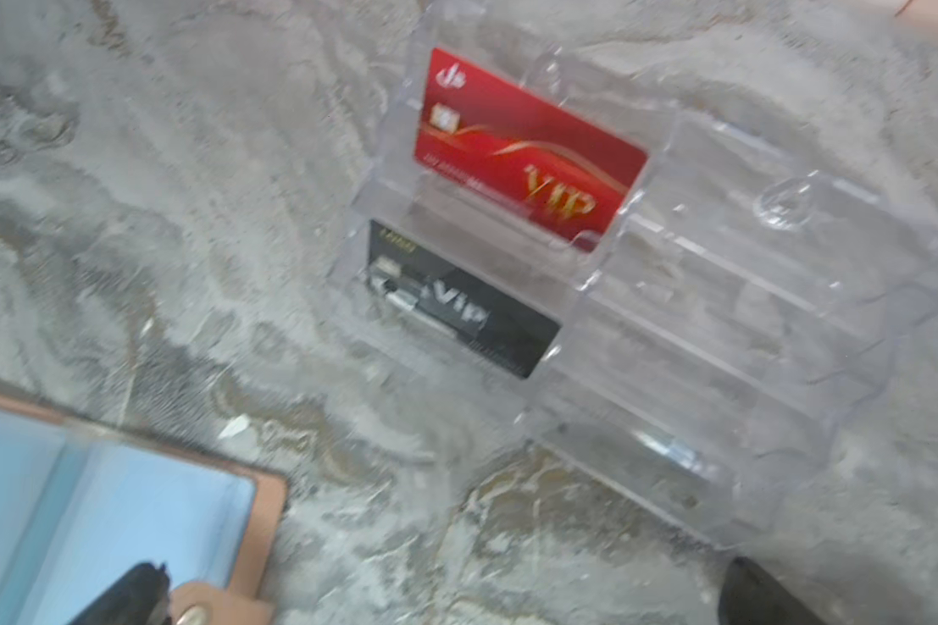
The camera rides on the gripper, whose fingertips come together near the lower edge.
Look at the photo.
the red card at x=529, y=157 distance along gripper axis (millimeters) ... 159
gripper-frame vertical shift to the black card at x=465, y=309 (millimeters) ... 36 down
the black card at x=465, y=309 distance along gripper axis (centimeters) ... 15.1
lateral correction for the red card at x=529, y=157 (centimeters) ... 3.0 to the right
